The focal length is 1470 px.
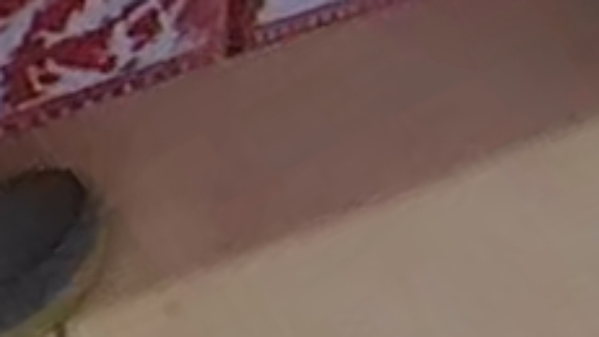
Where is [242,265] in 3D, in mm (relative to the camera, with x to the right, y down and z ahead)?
(-39, 66, 1005)

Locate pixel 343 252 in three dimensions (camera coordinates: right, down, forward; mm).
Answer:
(30, 58, 1018)

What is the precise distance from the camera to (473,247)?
1.028 meters

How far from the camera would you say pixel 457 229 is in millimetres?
1029

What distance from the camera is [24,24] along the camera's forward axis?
0.494 metres

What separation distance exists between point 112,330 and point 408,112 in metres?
0.295

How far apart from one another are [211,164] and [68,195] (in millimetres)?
148

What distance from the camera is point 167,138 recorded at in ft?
3.505

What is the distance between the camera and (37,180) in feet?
3.131

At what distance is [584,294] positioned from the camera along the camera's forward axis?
1.019 meters

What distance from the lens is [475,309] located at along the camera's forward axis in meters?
1.018

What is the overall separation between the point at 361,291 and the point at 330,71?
0.182 metres

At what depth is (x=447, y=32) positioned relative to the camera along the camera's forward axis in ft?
3.646

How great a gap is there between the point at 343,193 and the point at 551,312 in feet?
0.631

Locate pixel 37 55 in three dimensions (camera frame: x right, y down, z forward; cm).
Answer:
(-9.1, -3.9, 51.4)

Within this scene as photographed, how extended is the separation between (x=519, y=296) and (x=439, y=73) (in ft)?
0.632

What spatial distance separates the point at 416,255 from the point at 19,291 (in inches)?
10.72

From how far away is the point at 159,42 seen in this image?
54.2 centimetres
